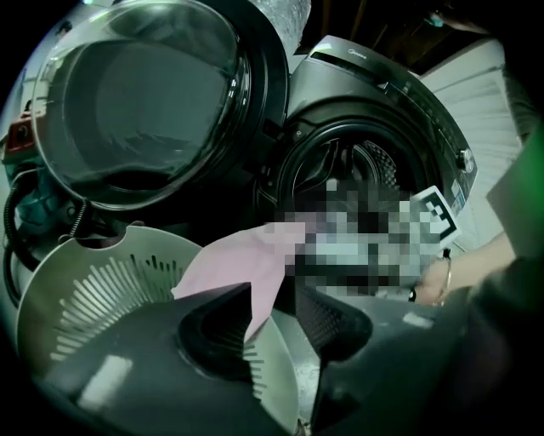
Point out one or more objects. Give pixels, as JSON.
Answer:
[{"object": "cloth", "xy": [234, 265]}]

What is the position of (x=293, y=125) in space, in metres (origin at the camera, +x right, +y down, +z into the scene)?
(0.045, -0.209, 0.245)

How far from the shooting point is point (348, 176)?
0.595 meters

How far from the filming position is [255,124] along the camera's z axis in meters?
0.188

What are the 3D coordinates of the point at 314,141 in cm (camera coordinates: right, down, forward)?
(9.0, -17.2, 25.0)

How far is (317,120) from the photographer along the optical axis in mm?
228

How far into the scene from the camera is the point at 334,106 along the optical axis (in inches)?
7.92

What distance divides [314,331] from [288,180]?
0.287 meters

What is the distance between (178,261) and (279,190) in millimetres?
268

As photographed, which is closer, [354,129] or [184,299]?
[184,299]

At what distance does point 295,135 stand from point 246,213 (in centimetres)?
22.8

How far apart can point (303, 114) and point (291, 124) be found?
0.114ft

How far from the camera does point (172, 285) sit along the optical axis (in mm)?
226

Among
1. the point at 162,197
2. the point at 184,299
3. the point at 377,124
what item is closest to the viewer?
the point at 184,299

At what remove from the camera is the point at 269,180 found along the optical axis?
31.2 cm

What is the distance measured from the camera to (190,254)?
187 mm

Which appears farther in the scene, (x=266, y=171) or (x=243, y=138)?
(x=266, y=171)

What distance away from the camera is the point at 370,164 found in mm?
530
